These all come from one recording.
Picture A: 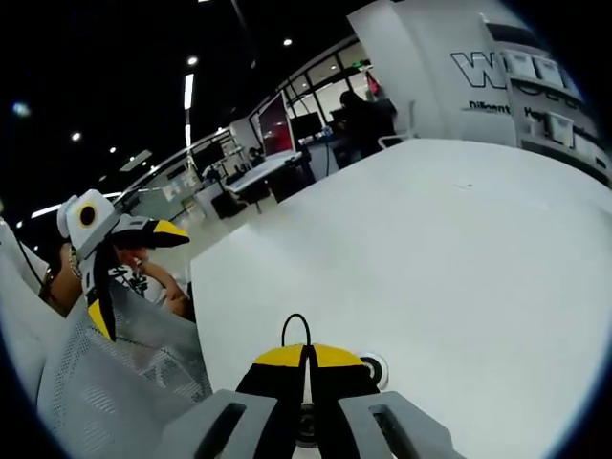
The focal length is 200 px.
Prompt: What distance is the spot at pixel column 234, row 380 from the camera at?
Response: ~7.1 inches

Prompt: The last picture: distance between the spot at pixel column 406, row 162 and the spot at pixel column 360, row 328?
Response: ~23.8 inches

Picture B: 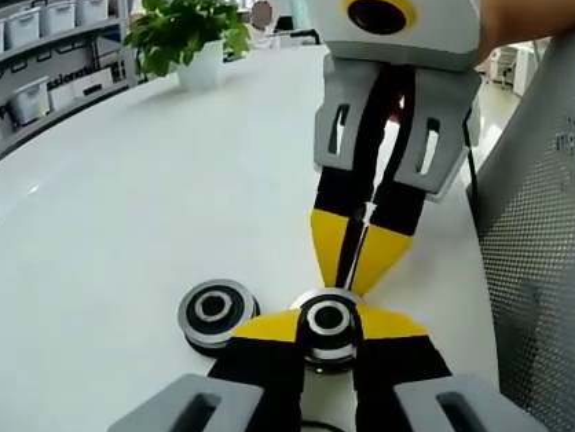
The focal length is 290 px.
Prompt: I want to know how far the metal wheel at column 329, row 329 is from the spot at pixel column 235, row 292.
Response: ~2.1 inches

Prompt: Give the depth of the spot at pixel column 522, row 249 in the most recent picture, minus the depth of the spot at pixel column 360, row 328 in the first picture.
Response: -2.0 inches

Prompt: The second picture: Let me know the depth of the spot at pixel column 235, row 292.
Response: ~6.0 inches

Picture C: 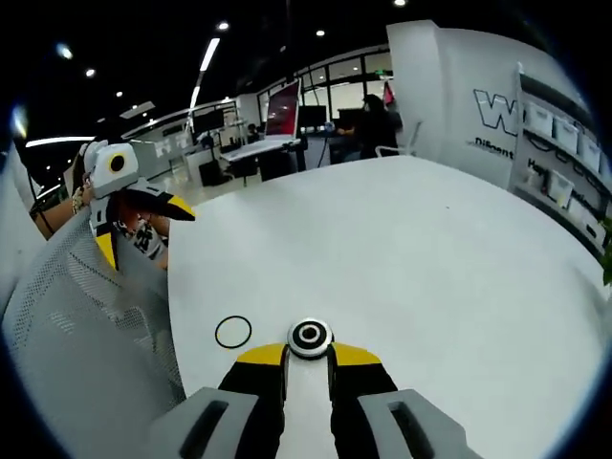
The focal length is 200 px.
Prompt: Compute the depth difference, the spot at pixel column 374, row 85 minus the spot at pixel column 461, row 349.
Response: ~83.0 inches

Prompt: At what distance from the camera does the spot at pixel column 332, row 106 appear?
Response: ~122.6 inches

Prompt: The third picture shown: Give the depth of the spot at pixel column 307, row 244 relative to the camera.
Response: ~12.9 inches

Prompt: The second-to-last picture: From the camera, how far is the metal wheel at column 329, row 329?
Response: ~5.0 inches

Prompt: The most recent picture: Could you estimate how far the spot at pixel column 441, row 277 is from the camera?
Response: ~9.4 inches

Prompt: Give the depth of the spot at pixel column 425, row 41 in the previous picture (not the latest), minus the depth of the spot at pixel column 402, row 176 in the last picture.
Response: -21.2 inches

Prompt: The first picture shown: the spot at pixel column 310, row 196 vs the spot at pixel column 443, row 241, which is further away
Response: The spot at pixel column 310, row 196

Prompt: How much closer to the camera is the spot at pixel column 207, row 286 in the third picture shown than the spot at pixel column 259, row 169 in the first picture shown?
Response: 19.0 inches

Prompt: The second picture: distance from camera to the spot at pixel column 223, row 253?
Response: ~8.0 inches

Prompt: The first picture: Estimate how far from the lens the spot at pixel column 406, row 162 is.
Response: ~23.3 inches

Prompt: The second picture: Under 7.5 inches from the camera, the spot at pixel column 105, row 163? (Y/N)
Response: N

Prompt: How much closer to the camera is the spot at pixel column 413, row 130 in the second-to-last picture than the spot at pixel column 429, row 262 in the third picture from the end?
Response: 4.2 inches

